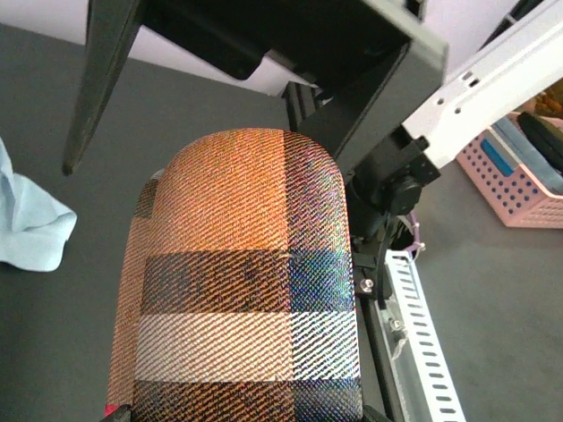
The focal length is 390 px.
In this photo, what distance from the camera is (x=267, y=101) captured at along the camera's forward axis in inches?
24.29

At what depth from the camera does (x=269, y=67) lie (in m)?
0.637

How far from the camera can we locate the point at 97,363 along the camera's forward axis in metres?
0.289

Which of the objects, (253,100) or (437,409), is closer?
(437,409)

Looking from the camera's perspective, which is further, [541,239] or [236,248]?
[541,239]

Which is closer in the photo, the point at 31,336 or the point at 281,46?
the point at 281,46

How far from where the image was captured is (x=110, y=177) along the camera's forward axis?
0.405 metres

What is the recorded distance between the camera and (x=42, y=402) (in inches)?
10.16

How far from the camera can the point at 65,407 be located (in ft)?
0.861

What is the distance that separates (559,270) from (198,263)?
682mm

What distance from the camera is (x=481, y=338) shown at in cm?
46.2

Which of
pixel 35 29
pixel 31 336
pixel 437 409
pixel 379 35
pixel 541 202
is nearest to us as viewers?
pixel 379 35

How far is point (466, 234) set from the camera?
584 mm

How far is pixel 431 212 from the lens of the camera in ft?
1.928

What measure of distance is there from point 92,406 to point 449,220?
51.6cm

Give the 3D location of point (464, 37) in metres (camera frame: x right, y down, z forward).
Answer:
(0.305, -0.292, 0.681)

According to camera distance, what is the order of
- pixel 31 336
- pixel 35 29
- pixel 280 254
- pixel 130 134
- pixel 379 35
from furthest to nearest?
pixel 35 29, pixel 130 134, pixel 31 336, pixel 379 35, pixel 280 254

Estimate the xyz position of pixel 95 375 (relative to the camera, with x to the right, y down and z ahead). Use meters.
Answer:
(-0.142, 0.125, 0.283)

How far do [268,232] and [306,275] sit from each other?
0.015m

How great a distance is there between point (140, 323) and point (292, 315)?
0.144 feet

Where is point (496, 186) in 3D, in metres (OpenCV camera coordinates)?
(0.341, -0.039, 0.650)

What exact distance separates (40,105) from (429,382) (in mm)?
517

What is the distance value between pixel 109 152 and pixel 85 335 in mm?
214
